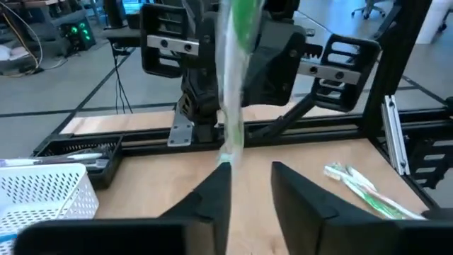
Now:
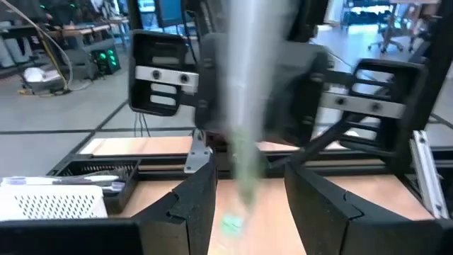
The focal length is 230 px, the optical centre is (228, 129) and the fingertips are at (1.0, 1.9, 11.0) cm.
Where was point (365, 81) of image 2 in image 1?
[336, 52]
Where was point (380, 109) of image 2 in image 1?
[342, 77]
